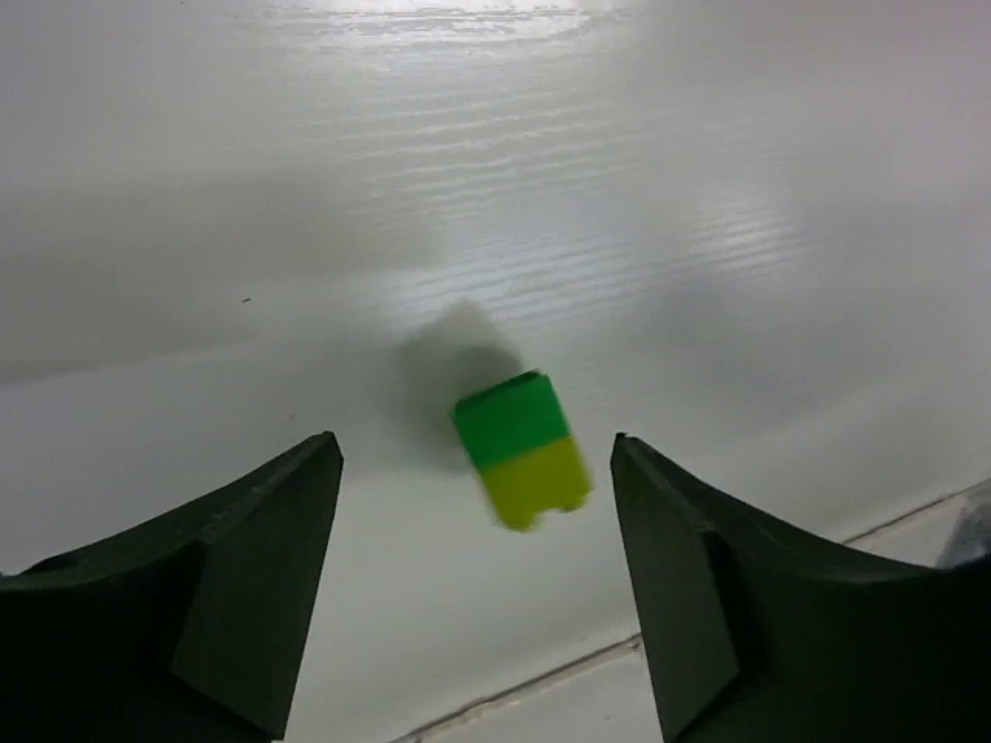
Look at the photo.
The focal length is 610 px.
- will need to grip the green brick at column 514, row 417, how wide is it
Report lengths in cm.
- 2.3 centimetres
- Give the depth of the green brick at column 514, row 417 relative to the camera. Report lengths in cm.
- 19.3 centimetres
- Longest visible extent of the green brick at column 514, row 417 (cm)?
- 3.3 centimetres
